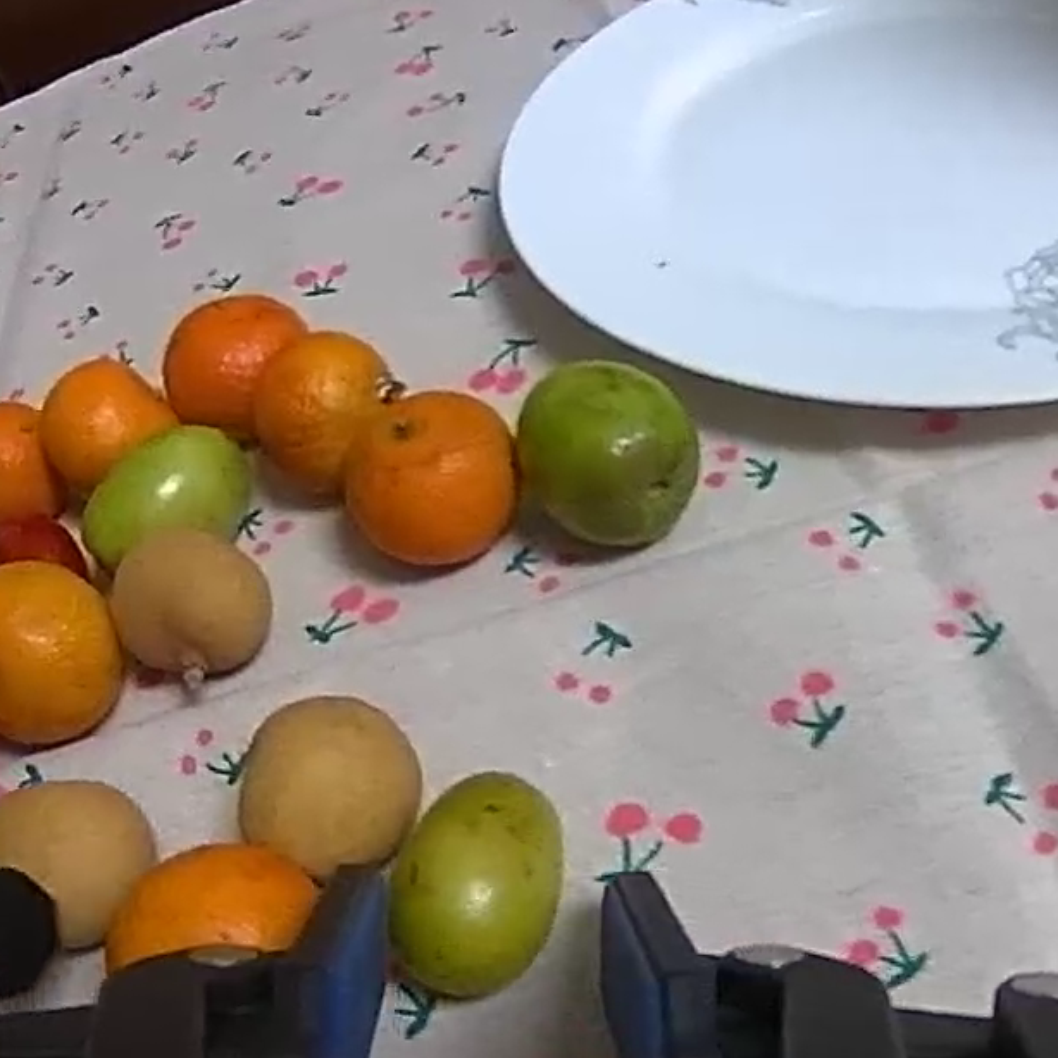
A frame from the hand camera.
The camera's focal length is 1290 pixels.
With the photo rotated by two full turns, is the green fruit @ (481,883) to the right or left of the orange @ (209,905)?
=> right
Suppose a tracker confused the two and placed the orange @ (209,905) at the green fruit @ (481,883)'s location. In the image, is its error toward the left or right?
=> right
